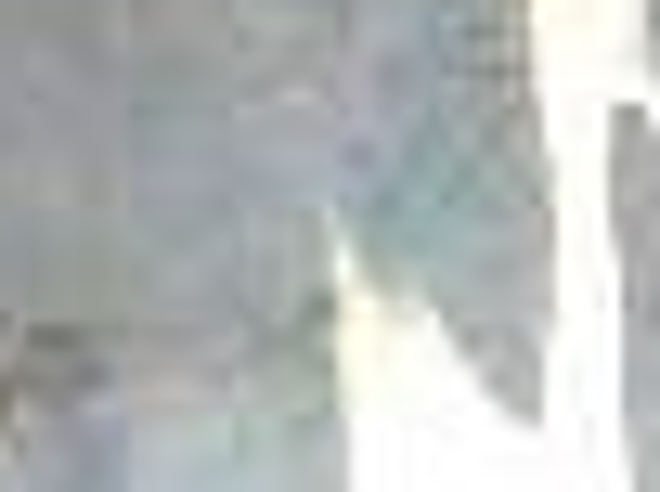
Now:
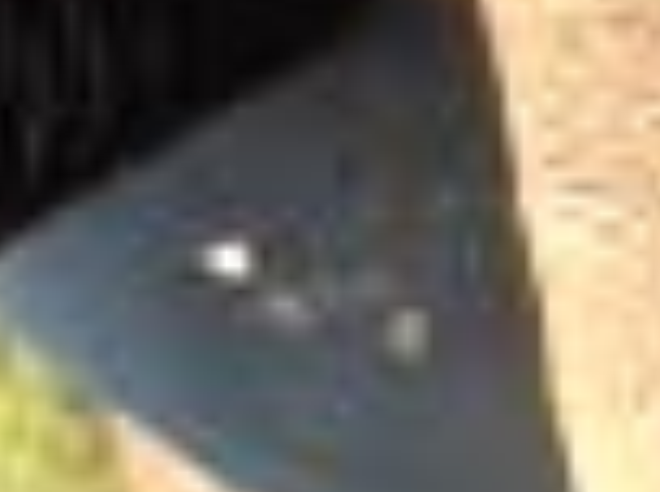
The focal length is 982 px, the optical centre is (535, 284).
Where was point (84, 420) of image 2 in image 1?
out of view
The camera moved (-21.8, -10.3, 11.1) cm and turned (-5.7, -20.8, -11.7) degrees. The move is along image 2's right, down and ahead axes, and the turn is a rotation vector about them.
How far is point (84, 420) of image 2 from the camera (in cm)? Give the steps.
Same point in image 1: out of view, so can't triangulate
Depth by eye ~ 183.5 cm
